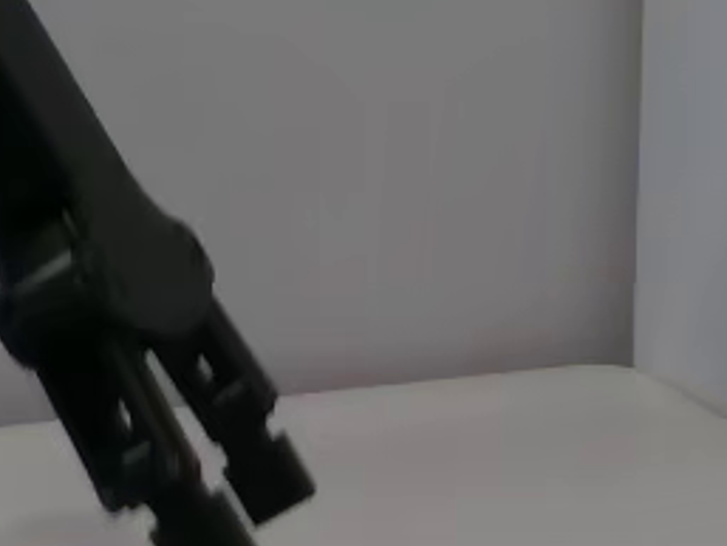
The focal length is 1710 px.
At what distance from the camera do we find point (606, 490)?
0.709m

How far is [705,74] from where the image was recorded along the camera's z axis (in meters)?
0.770

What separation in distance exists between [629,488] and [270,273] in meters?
0.205

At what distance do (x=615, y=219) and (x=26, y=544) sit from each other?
1.155 feet

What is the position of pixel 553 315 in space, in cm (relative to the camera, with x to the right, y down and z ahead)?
(9.6, 2.1, 86.4)

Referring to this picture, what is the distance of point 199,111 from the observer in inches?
30.78

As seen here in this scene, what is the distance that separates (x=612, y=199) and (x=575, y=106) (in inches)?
2.11

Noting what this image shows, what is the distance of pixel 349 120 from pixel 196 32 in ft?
0.277

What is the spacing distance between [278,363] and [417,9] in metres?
0.182

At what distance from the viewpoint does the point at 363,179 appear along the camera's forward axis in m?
0.814

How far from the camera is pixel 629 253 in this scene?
2.843ft

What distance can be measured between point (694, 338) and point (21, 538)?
0.330m

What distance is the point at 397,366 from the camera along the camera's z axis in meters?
0.846

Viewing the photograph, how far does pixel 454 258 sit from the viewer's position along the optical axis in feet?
2.754

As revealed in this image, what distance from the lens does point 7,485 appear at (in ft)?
2.324

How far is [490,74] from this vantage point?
2.687 ft

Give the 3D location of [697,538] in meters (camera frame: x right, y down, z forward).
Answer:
(0.129, 0.102, 0.661)

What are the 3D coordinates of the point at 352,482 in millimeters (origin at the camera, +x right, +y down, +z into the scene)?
(-5, 87, 712)
